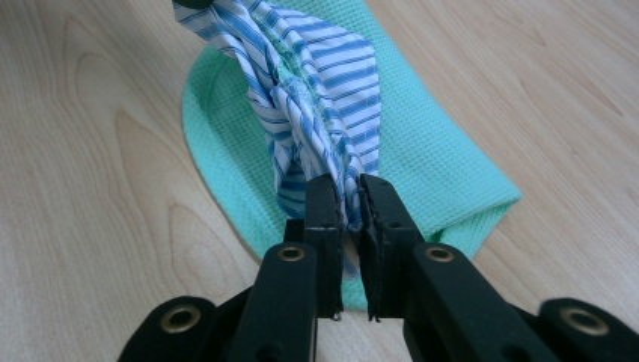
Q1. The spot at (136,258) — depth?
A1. 5.1 inches.

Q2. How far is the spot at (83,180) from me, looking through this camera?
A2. Looks like 5.5 inches.

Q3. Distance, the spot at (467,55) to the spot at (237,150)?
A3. Somewhere around 6.7 inches.

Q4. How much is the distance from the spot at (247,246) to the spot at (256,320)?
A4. About 3.5 inches.

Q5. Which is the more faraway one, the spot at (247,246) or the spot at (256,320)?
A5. My answer is the spot at (247,246).

